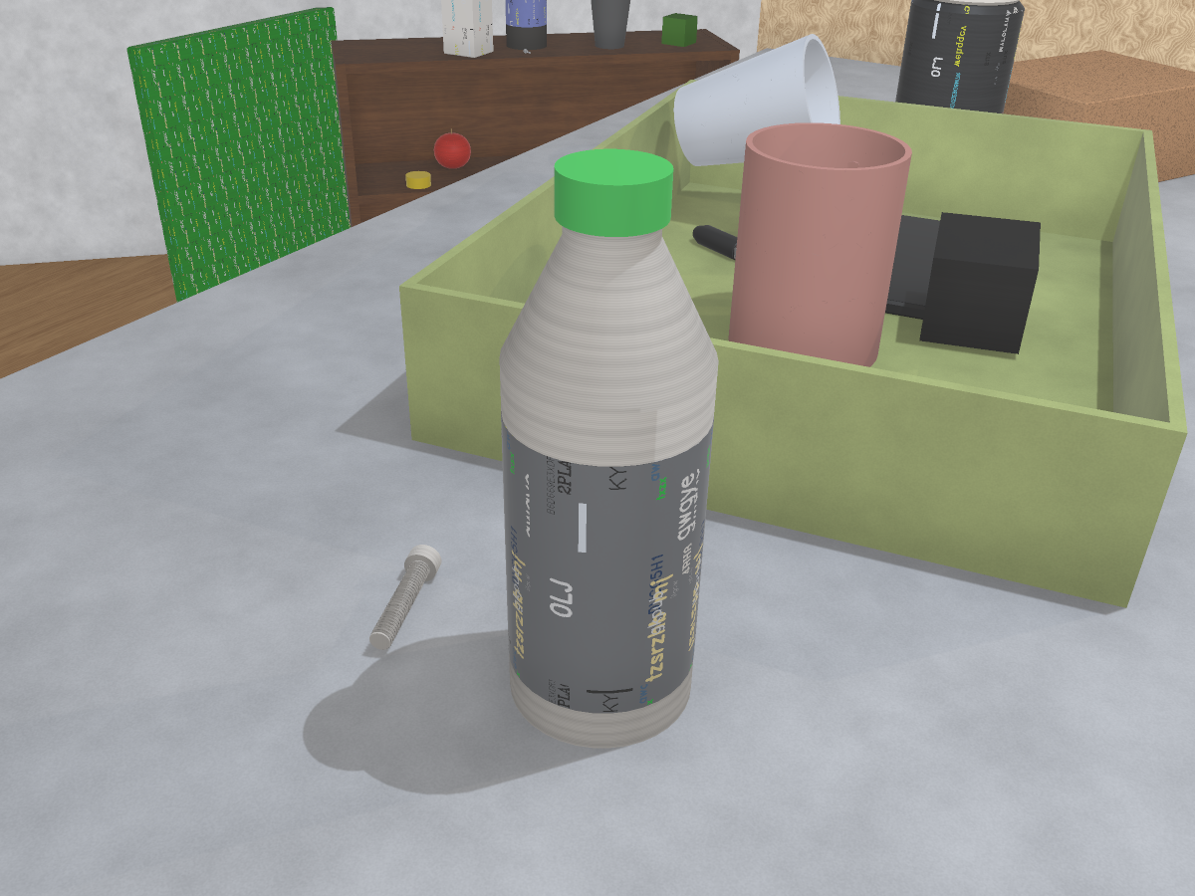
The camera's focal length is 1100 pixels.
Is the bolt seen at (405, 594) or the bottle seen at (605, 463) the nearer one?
the bottle
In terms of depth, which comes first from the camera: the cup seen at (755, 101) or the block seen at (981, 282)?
the block
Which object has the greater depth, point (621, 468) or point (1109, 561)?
point (1109, 561)
